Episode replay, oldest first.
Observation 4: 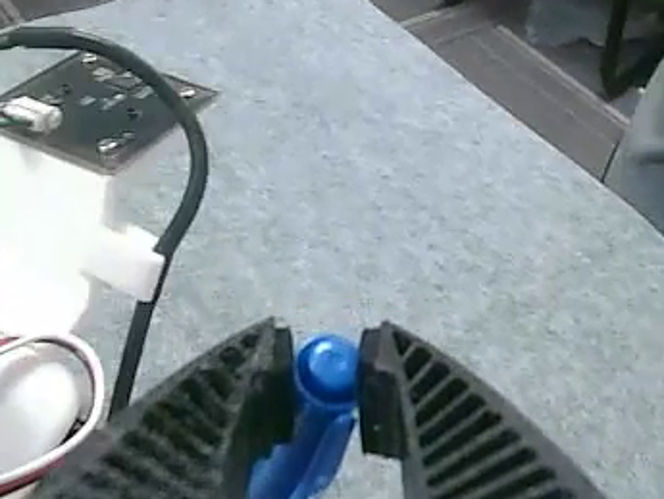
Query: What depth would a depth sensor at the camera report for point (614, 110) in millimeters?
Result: Depth: 1661mm.
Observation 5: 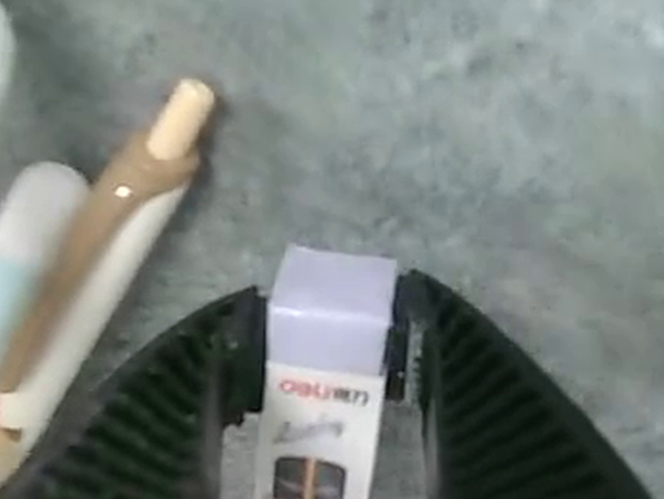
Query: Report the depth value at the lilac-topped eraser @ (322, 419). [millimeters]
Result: Looks like 127mm.
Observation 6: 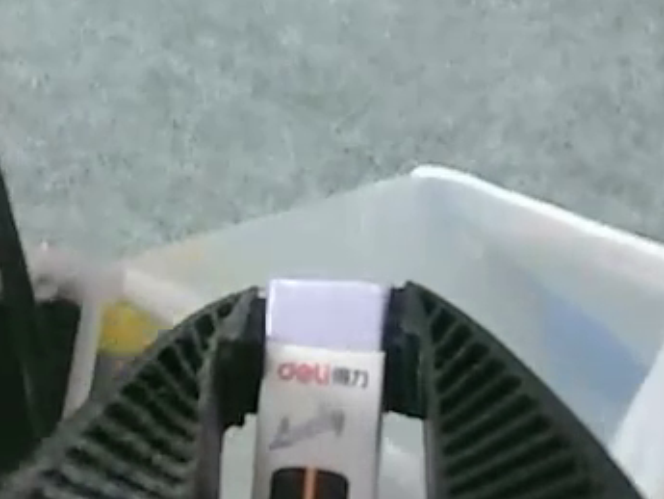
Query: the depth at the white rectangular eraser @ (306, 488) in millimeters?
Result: It's about 125mm away.
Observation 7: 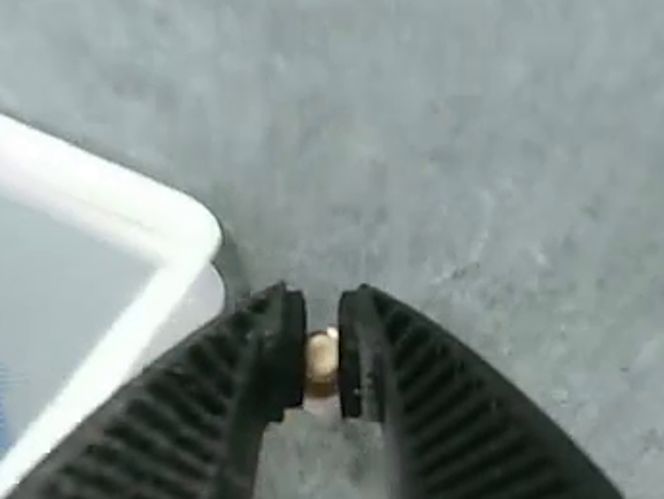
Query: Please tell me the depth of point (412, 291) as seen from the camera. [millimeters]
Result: It's 266mm away.
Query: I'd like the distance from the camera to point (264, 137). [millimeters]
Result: Depth: 268mm.
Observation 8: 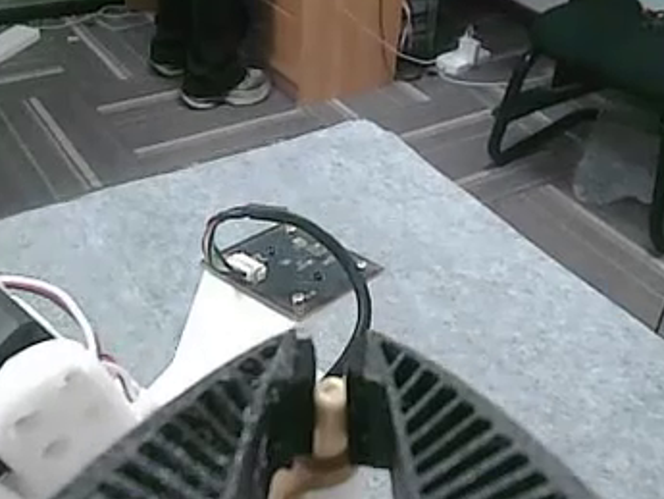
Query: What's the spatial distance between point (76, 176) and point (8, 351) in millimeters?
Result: Approximately 1800mm.
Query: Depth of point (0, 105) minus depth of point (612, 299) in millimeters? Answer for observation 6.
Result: 137mm behind.
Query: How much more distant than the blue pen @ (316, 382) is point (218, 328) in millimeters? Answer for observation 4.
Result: Depth difference is 346mm.
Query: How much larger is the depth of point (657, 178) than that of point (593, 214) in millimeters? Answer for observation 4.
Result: 368mm farther.
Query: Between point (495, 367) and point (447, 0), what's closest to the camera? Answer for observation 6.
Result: I'd say point (495, 367).
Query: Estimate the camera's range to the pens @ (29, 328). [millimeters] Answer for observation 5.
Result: 137mm, roughly.
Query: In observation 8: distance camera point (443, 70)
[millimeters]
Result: It's about 2327mm away.
